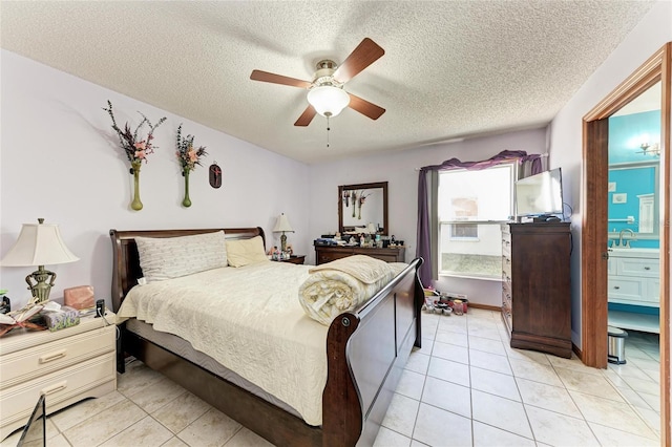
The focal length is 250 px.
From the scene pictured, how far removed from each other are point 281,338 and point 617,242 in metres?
4.15

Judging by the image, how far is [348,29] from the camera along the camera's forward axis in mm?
1575

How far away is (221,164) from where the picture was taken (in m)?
3.39

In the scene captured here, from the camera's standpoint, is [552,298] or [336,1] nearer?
[336,1]

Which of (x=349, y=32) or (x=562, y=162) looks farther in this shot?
(x=562, y=162)

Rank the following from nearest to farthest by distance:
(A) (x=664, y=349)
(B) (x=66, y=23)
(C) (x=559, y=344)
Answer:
(A) (x=664, y=349)
(B) (x=66, y=23)
(C) (x=559, y=344)

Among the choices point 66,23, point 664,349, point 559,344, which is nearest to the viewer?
point 664,349

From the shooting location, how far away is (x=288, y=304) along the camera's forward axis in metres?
1.56

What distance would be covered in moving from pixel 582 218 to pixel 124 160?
4.33 metres

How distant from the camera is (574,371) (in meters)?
2.12

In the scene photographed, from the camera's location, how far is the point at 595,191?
212 cm

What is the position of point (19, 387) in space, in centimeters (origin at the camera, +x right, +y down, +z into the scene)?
(-192, 100, 151)

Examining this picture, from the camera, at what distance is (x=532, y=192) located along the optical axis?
2.71m

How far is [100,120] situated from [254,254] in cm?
199

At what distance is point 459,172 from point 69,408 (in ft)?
15.7

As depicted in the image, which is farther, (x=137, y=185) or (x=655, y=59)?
(x=137, y=185)

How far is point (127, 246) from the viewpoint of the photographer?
2338 mm

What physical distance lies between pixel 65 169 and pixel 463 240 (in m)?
4.67

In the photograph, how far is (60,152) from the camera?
2072 mm

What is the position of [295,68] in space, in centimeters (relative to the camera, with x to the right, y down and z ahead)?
(-32, -123, 197)

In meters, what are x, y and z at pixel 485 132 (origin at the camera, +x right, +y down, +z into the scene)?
(2.06, -1.25, 3.42)

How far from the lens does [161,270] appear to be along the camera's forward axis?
2.26 meters

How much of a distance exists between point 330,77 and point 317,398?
1973 millimetres
